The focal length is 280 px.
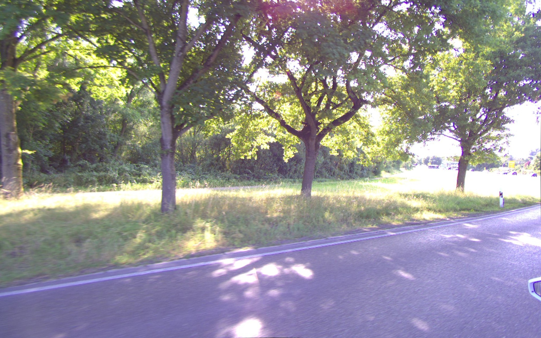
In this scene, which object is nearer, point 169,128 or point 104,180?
point 169,128

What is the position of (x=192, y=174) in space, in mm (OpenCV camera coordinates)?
(-7403, 281, 25535)

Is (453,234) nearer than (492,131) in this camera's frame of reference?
Yes

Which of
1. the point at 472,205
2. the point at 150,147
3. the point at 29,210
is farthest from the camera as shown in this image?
the point at 150,147

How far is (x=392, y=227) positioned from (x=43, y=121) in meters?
20.8

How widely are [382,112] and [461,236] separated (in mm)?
16560

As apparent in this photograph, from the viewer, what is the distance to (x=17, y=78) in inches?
299

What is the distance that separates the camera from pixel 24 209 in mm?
8170

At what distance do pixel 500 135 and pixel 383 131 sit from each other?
999cm

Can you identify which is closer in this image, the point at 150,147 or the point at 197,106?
the point at 197,106

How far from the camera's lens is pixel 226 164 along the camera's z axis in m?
30.6

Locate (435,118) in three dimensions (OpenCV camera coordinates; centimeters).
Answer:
(1245, -385, 2119)

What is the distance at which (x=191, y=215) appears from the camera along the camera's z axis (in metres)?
8.01

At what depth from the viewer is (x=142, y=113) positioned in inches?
1124

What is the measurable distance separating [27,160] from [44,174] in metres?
1.26

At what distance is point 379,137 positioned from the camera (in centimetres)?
2052

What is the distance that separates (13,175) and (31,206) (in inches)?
120

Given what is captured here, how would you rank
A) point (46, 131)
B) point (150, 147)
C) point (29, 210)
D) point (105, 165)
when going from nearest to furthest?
point (29, 210) → point (46, 131) → point (105, 165) → point (150, 147)

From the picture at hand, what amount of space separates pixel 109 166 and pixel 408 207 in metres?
20.1

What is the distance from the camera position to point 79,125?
20334mm

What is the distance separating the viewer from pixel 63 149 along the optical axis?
902 inches

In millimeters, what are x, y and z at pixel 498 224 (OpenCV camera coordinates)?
(6880, 1558, 8439)

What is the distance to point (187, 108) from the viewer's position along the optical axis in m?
8.45
